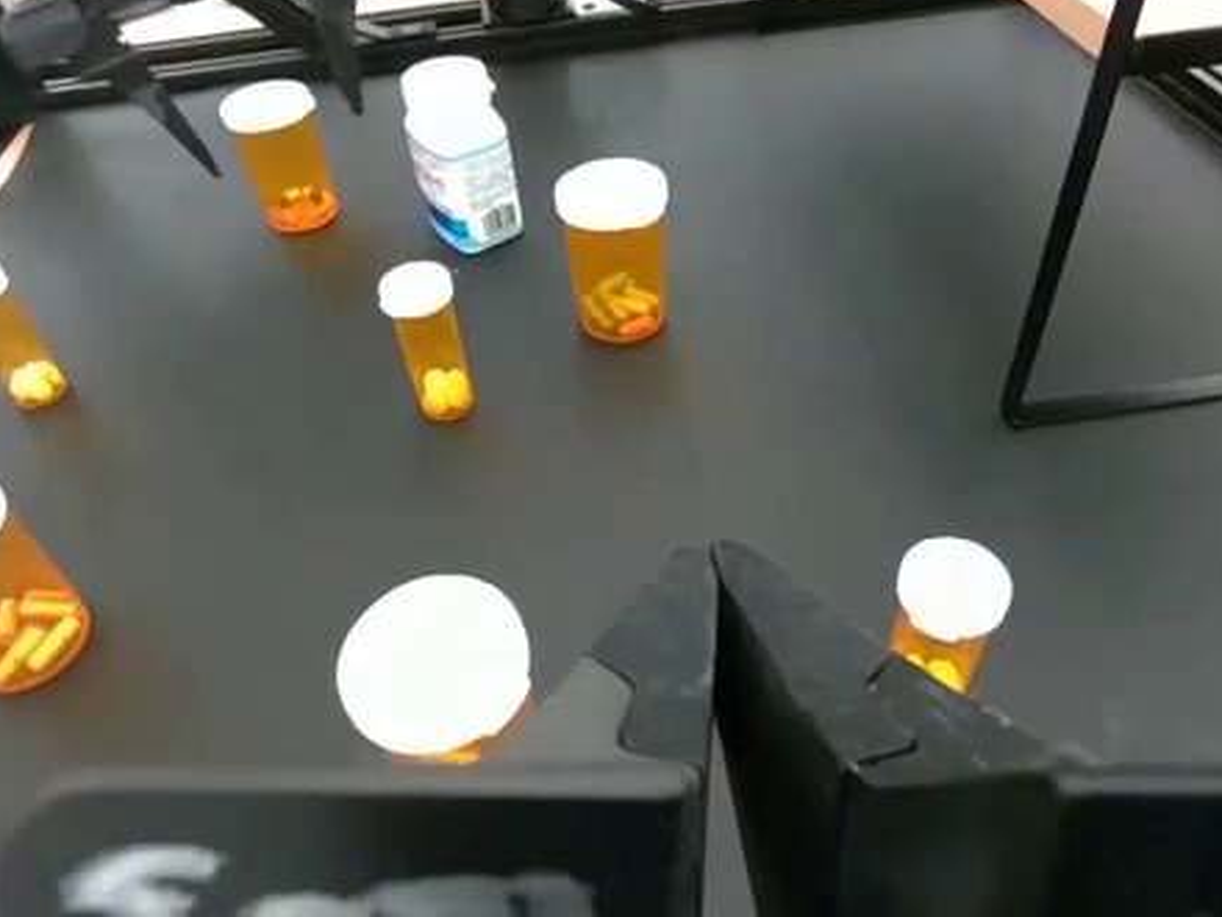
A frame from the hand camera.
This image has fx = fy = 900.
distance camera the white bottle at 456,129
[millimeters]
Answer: Roughly 414 mm
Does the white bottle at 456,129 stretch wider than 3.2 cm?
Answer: Yes
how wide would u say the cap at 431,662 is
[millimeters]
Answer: Roughly 46 mm
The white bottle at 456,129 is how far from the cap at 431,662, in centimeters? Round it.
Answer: Roughly 28 cm
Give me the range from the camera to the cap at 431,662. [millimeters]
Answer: Roughly 216 mm
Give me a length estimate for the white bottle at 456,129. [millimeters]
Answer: Roughly 90 mm
